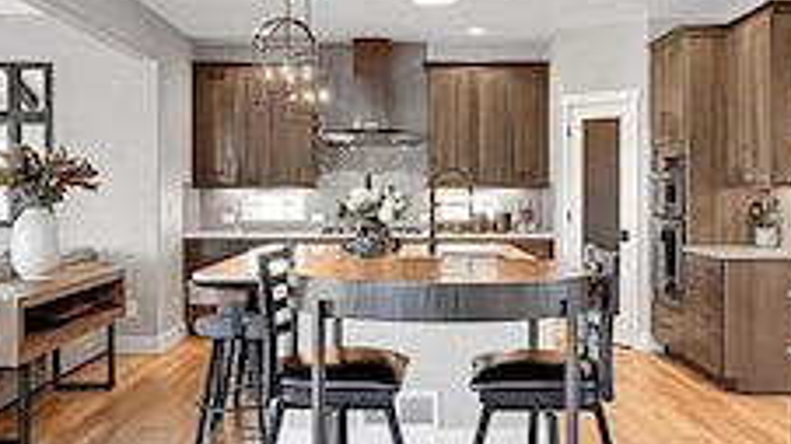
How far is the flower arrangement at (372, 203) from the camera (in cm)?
482.4
